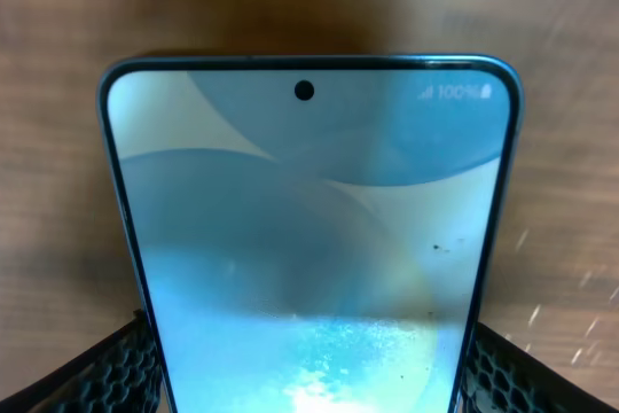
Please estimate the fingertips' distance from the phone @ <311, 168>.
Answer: 4.9 cm
